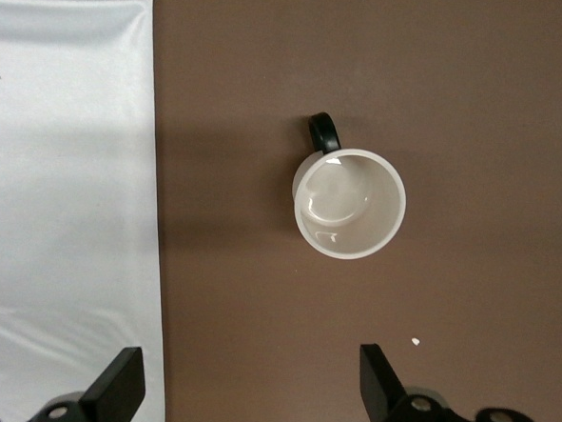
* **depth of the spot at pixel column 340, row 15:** 35.7 centimeters
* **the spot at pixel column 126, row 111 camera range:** 37.3 centimeters
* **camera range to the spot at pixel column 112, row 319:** 42.4 centimeters
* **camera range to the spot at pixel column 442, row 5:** 35.8 centimeters
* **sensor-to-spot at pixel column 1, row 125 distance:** 37.2 centimeters
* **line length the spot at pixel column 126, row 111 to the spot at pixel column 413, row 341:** 41.4 centimeters
